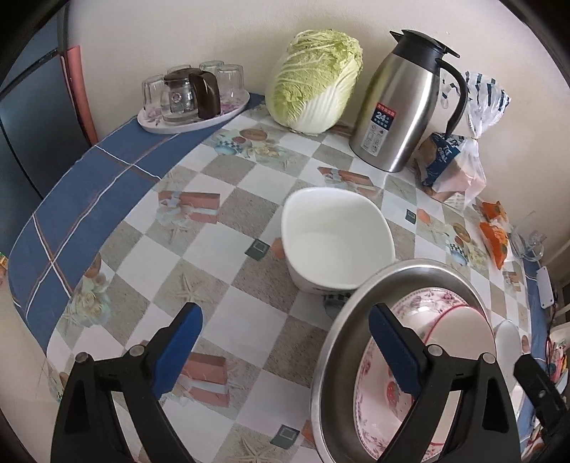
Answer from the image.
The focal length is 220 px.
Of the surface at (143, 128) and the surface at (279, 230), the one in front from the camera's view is the surface at (279, 230).
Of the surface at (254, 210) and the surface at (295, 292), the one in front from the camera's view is the surface at (295, 292).
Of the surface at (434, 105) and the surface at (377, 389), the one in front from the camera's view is the surface at (377, 389).
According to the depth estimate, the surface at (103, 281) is 195mm from the camera.
